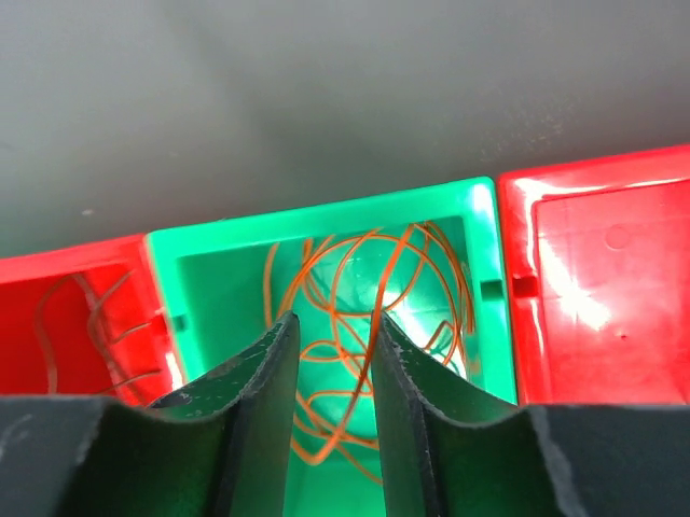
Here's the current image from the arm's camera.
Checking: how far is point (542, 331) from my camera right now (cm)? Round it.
approximately 13 cm
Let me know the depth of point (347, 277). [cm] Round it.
approximately 22 cm
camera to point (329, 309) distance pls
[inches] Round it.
approximately 9 in
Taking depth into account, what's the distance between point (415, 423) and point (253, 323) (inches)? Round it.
approximately 6 in
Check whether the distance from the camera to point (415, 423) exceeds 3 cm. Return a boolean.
true
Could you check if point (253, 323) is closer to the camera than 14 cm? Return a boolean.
false
